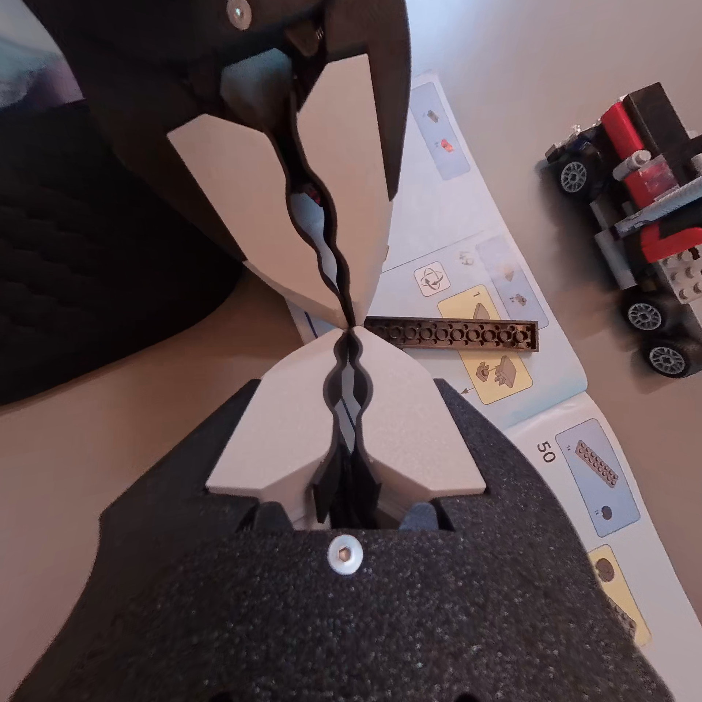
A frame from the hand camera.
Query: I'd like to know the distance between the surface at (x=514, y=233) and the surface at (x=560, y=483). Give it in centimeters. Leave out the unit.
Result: 13.4
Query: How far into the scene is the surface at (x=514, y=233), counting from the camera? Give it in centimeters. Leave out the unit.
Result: 16.3
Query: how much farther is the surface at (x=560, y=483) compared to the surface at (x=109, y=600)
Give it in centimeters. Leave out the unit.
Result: 10.3
